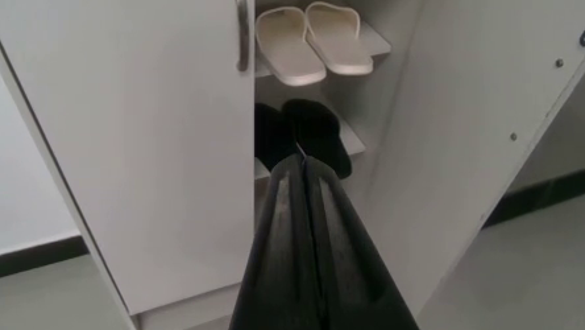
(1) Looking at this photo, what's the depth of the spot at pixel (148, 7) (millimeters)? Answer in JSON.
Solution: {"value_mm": 447}
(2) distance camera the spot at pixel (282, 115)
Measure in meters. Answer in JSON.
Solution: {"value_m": 0.921}
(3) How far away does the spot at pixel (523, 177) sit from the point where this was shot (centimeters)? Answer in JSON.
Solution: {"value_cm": 112.2}
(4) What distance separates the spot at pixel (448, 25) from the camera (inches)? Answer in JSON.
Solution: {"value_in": 24.6}
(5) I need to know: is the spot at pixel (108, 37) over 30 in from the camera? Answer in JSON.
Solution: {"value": false}
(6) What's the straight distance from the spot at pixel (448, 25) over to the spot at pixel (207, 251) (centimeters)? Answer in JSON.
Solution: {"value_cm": 54.4}
